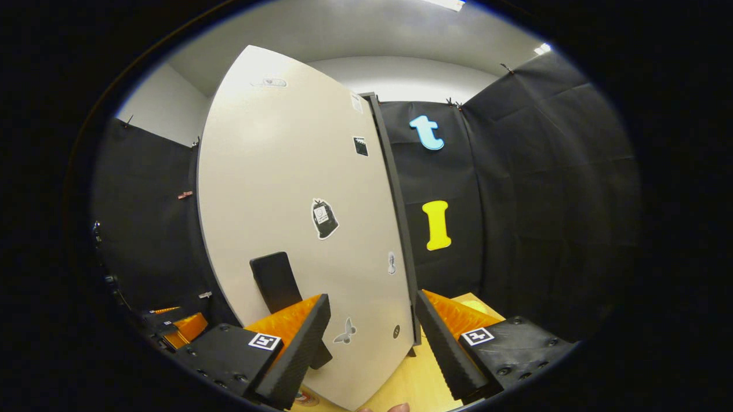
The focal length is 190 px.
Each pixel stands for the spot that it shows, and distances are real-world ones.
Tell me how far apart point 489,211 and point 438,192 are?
0.32 meters

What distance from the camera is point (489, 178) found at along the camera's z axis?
0.83 metres

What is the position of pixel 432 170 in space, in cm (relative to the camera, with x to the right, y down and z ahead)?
(34.1, -20.9, 90.9)

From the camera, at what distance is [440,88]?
0.98m

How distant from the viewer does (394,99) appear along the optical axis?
3.175ft

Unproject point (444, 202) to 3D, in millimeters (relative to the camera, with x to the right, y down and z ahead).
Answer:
(406, -22, 910)

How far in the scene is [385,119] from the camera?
90.2cm

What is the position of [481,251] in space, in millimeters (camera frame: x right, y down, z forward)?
(669, 292, 906)

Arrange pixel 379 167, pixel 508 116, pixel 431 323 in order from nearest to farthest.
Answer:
pixel 431 323
pixel 379 167
pixel 508 116

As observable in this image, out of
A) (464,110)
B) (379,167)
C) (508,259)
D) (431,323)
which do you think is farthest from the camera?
(464,110)

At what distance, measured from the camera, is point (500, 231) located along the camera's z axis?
78.5 cm

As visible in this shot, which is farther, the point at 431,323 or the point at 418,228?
the point at 418,228

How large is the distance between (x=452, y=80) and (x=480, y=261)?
4.760 feet

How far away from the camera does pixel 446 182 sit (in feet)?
2.98

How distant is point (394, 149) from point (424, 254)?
0.63m

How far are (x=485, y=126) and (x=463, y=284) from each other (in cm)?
103.2

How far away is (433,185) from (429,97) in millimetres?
680

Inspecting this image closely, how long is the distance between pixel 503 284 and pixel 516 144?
83.3cm

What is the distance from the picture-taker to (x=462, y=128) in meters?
0.92

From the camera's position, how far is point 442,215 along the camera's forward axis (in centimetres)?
91.1

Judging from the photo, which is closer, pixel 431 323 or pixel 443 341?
pixel 443 341

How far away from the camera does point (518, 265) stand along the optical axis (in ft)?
2.17

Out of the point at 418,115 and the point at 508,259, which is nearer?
the point at 508,259
